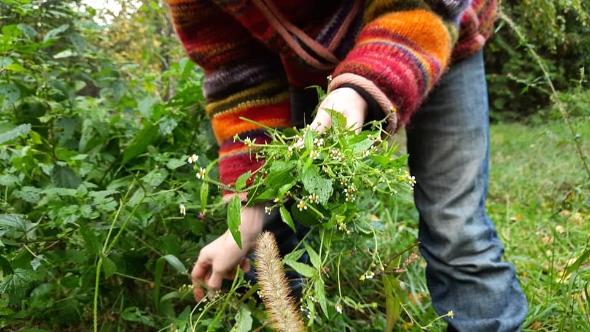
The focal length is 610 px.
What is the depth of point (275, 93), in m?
1.11
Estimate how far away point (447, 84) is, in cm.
109.4
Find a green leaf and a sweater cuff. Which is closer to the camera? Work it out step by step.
Green leaf: at (235, 219), depth ≈ 70.4 cm
Sweater cuff: at (369, 97), depth ≈ 83.6 cm
Depths: 70.4 < 83.6
Closer: green leaf
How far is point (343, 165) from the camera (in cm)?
69.5
